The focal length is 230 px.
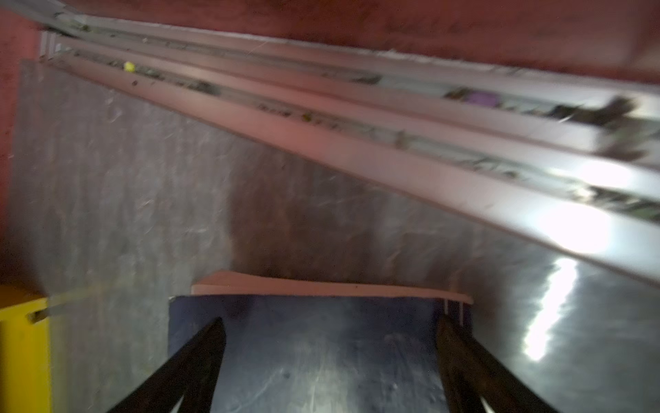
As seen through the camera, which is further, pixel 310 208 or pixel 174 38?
pixel 174 38

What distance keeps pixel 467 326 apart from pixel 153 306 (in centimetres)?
23.3

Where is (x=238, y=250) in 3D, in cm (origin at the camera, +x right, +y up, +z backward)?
(-5.9, -3.1, -15.8)

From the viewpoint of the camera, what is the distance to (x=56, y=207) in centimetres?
28.1

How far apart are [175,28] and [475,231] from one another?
0.27 metres

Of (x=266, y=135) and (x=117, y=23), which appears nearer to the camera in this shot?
(x=266, y=135)

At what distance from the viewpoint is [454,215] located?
104 mm

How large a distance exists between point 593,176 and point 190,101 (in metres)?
0.24

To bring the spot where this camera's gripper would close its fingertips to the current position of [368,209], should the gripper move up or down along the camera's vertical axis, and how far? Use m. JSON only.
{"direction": "up", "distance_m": 0.046}

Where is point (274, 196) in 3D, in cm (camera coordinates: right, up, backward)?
(-3.2, 0.3, -14.7)

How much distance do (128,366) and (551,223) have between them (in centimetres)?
32.6

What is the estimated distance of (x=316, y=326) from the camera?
10.9 centimetres

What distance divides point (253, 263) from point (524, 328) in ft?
0.46

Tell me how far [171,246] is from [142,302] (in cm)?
6.4

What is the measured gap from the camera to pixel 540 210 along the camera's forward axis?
0.09m

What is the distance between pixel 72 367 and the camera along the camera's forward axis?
0.26 metres

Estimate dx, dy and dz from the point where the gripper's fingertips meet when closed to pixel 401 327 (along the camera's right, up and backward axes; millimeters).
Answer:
(33, 0, -4)

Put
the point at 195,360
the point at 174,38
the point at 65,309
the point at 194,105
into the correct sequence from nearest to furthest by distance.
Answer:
1. the point at 195,360
2. the point at 194,105
3. the point at 174,38
4. the point at 65,309

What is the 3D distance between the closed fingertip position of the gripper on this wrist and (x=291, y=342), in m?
0.03

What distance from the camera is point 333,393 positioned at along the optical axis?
0.353 ft

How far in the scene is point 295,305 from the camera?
111mm

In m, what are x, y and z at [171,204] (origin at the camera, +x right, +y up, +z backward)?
(-0.125, -0.003, -0.188)

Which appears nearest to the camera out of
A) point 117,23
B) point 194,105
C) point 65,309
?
point 194,105

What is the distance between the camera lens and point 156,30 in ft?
0.71

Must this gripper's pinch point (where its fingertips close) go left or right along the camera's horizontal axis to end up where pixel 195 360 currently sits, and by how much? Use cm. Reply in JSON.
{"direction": "left", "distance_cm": 4.0}

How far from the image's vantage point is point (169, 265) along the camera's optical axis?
18.9 cm
